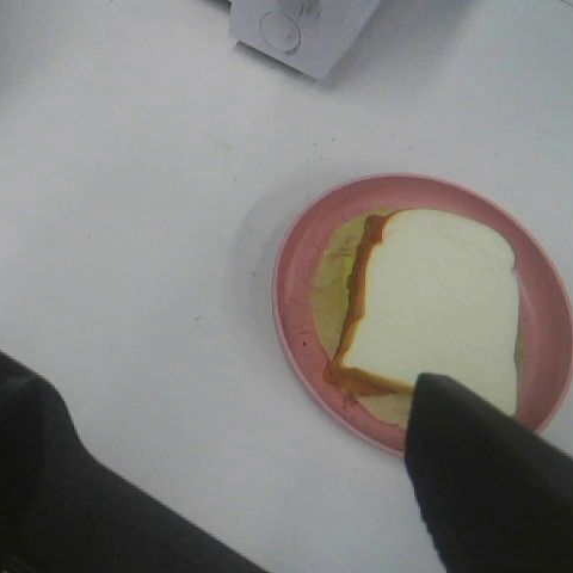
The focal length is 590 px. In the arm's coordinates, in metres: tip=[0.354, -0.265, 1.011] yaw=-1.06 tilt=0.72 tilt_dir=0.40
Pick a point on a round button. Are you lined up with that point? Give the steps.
Round button: at (281, 32)
Where the gripper would land, going straight down: (174, 461)
Error right in the picture ≈ 0.075 m
Error up in the picture ≈ 0.325 m
Picture right, in the arm's axes = (cos(yaw), sin(yaw)) = (cos(-1.06), sin(-1.06)) = (0.489, -0.872)
Picture up, in the arm's axes = (-sin(yaw), cos(yaw)) = (0.872, 0.489)
Move = error right × picture right + error up × picture up = 0.075 × (0.489, -0.872) + 0.325 × (0.872, 0.489) = (0.320, 0.094) m
Target = tip + move = (0.354, -0.265) + (0.320, 0.094) = (0.674, -0.171) m
Distance to move = √(0.320² + 0.094²) = 0.334 m
Lined up (within 0.02 m)? 0.334 ≥ 0.02, so no
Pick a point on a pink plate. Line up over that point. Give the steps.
Pink plate: at (546, 319)
Where the gripper would land, going straight down: (174, 461)
Error right in the picture ≈ 0.257 m
Error up in the picture ≈ 0.096 m
Picture right, in the arm's axes = (cos(yaw), sin(yaw)) = (cos(-1.06), sin(-1.06)) = (0.489, -0.872)
Picture up, in the arm's axes = (-sin(yaw), cos(yaw)) = (0.872, 0.489)
Move = error right × picture right + error up × picture up = 0.257 × (0.489, -0.872) + 0.096 × (0.872, 0.489) = (0.209, -0.177) m
Target = tip + move = (0.354, -0.265) + (0.209, -0.177) = (0.563, -0.442) m
Distance to move = √(0.209² + (-0.177)²) = 0.274 m
Lined up before the move (within 0.02 m)? 0.274 ≥ 0.02, so no
